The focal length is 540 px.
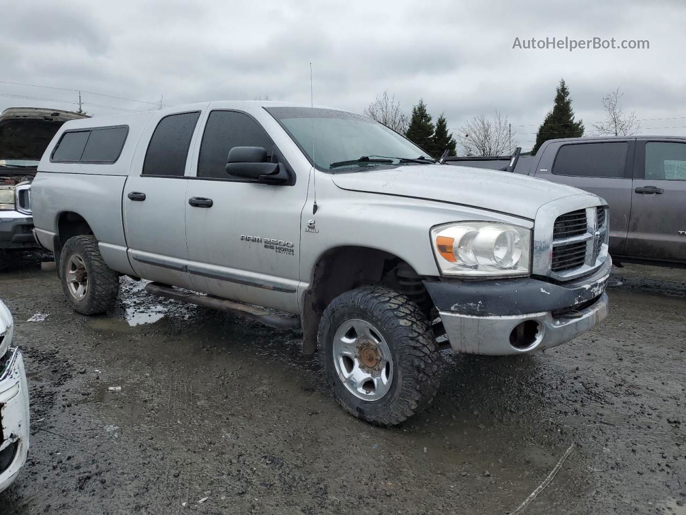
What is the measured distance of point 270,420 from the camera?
3.26 metres

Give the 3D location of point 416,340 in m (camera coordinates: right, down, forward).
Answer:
(0.39, 0.44, 2.88)

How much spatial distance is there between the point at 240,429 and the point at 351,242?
4.11ft

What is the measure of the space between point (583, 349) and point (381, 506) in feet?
9.15

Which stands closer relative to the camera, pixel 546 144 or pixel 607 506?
pixel 607 506

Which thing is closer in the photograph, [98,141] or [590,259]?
[590,259]

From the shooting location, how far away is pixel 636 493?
254 cm

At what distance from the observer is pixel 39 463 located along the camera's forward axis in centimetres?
276

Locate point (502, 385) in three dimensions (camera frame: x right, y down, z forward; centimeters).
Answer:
(111, 89, 379)

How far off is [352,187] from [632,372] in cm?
258

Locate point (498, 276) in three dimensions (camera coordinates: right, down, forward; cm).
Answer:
(78, 10, 274)

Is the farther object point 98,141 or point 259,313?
point 98,141

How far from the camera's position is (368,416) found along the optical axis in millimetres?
3135

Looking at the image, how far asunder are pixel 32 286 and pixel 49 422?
13.5ft

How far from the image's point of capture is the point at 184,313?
18.2ft

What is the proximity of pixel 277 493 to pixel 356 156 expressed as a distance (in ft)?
7.11

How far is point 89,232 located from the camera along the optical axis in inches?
212

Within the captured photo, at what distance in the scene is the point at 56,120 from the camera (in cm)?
784

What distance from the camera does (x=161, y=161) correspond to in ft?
14.6

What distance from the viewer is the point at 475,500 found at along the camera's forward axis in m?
2.50

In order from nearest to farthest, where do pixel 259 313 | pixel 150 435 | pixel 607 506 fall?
pixel 607 506
pixel 150 435
pixel 259 313

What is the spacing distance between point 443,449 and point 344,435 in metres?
0.55

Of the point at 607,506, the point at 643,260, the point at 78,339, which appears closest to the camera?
the point at 607,506
